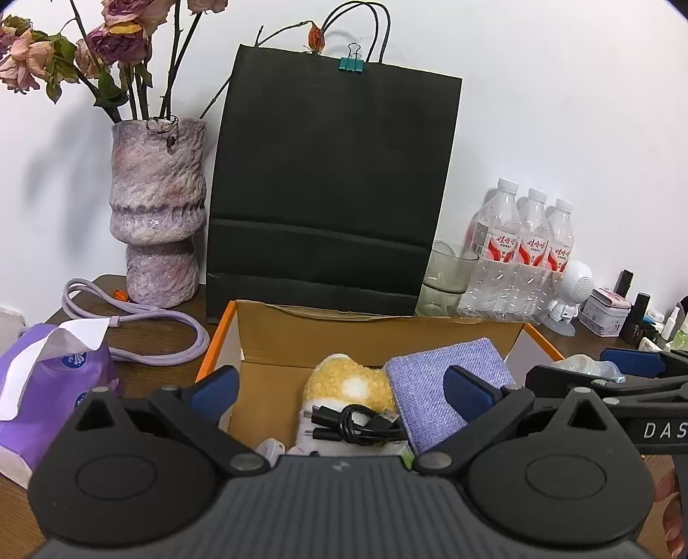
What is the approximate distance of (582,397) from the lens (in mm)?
75

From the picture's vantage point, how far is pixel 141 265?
0.349 m

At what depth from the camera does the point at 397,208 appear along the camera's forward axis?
339 mm

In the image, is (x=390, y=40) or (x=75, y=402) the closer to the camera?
(x=75, y=402)

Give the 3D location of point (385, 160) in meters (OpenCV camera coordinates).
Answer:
(0.047, -0.137, 0.320)

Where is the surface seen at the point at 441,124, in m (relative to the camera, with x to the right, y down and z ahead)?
(0.107, -0.176, 0.299)

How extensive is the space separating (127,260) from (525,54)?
2.204 ft

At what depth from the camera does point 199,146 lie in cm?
32.9

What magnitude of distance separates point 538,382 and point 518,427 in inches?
3.34

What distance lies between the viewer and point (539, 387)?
140 millimetres

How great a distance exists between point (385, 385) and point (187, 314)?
27.2cm

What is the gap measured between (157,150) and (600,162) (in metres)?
0.715

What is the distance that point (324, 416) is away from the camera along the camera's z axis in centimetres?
19.6

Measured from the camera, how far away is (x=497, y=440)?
68 mm

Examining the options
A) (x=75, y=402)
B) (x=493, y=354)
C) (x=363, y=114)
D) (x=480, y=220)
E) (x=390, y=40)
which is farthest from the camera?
(x=480, y=220)

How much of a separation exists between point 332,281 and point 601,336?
1.875 feet

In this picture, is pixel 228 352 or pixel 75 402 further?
pixel 228 352

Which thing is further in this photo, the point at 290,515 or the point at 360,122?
the point at 360,122

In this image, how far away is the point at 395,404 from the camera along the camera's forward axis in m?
0.233

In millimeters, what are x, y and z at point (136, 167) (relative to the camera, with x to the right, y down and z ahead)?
(-226, -134, 284)

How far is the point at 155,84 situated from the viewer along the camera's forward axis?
0.344 meters

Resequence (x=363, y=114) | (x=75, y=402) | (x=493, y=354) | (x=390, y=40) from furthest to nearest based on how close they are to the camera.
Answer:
(x=390, y=40), (x=363, y=114), (x=493, y=354), (x=75, y=402)

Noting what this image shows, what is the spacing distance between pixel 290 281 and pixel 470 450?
0.321 meters
